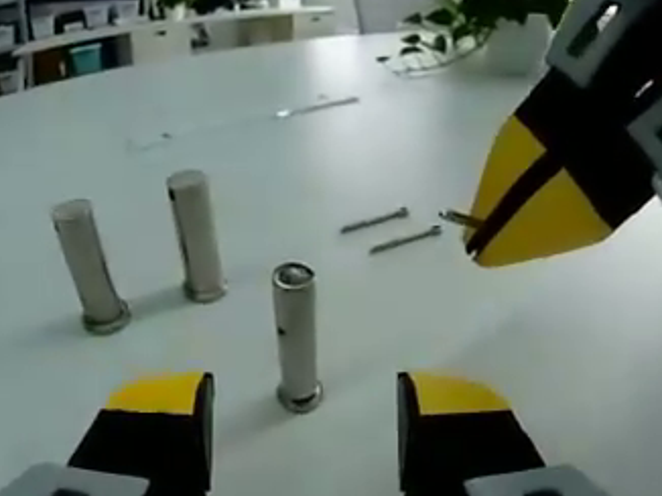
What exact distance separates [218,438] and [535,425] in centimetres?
12.3

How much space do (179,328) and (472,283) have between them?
153mm

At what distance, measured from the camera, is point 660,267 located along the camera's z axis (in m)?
0.228

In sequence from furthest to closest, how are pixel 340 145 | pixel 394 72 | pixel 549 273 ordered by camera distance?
1. pixel 394 72
2. pixel 340 145
3. pixel 549 273

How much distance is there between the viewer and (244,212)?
29.2cm

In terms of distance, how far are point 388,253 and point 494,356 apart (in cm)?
9.4

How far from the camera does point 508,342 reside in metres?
0.189

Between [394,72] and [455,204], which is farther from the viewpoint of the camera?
[394,72]

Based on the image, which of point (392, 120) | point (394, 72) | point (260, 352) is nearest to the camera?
point (260, 352)

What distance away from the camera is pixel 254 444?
0.147 m

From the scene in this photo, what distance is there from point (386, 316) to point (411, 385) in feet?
0.338

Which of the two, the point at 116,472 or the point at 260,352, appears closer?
the point at 116,472

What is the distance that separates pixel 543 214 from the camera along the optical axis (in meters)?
0.122

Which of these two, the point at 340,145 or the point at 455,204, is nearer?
the point at 455,204

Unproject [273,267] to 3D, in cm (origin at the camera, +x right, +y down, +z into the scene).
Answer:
(-3.2, 1.1, 24.1)

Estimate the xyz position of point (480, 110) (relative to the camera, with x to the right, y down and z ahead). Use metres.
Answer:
(0.197, -0.172, 0.516)

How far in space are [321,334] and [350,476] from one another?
0.074 meters

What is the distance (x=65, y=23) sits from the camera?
373.2 centimetres

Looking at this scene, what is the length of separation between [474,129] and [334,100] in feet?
0.635

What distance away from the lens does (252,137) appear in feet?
1.382

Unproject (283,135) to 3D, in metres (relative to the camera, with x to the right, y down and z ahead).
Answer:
(-0.048, -0.114, 0.426)

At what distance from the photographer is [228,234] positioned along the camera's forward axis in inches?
10.58

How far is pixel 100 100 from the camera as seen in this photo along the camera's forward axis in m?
0.587
